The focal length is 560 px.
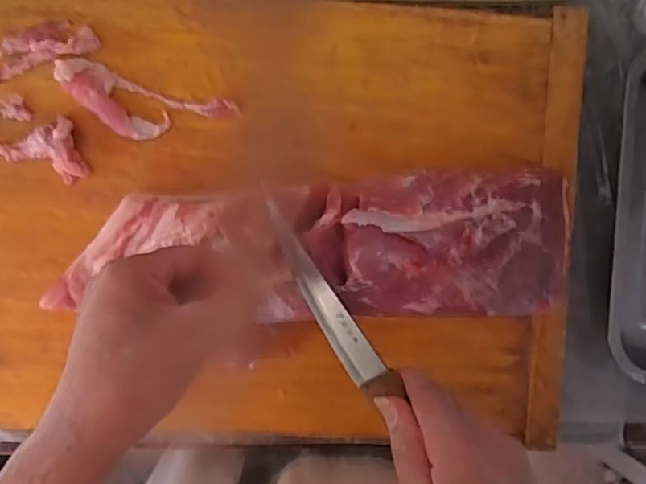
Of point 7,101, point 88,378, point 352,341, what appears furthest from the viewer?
point 7,101

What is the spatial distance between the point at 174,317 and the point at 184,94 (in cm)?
21.4

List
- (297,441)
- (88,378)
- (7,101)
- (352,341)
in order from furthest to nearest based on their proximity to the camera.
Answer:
(297,441) → (7,101) → (352,341) → (88,378)

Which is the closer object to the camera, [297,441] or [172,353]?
[172,353]

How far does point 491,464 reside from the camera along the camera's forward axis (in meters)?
0.32

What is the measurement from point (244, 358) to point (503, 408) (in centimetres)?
22.1

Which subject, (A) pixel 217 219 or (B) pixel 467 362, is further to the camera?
(B) pixel 467 362

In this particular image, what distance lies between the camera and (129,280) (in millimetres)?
307

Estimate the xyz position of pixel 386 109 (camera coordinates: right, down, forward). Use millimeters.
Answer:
(51, -107, 455)

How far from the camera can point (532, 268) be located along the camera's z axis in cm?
42.7

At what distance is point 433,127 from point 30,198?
325 millimetres

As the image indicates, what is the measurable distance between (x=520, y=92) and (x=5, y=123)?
0.41 meters

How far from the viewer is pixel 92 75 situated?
0.43 m

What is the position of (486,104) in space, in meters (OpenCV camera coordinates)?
(0.134, -0.112, 0.462)

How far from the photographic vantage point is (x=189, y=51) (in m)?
0.44

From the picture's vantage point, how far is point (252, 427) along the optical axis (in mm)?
463

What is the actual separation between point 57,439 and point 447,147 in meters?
0.35

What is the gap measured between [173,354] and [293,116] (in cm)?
23.2

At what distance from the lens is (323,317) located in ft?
1.27

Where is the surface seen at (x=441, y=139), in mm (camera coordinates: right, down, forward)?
(97, -84, 462)

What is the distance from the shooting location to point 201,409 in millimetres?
463

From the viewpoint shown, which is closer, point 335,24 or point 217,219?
point 217,219

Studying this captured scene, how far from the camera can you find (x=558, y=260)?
0.45m
